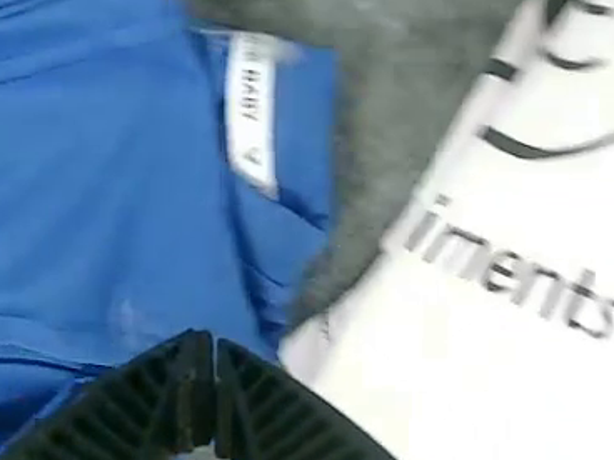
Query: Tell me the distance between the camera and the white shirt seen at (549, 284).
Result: approx. 22.1 cm
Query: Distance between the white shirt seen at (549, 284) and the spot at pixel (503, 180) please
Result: approx. 3.8 cm
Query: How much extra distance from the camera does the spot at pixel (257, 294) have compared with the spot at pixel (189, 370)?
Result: approx. 9.1 cm
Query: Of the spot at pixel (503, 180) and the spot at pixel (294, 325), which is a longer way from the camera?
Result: the spot at pixel (294, 325)
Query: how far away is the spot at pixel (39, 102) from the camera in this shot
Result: approx. 18.9 cm
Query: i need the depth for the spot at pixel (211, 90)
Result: approx. 18.9 cm
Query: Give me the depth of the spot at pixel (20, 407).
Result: approx. 22.4 cm
